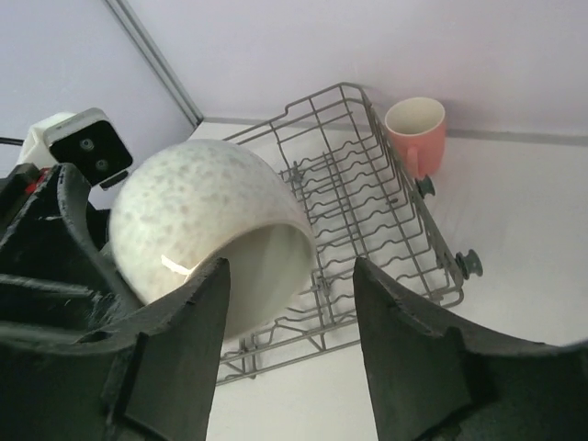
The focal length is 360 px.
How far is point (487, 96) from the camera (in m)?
0.541
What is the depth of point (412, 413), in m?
0.078
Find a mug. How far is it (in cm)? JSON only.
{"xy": [204, 231], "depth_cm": 14.5}
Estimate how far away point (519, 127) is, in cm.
55.8
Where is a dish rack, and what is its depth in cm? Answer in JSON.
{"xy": [363, 197], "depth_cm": 58.1}
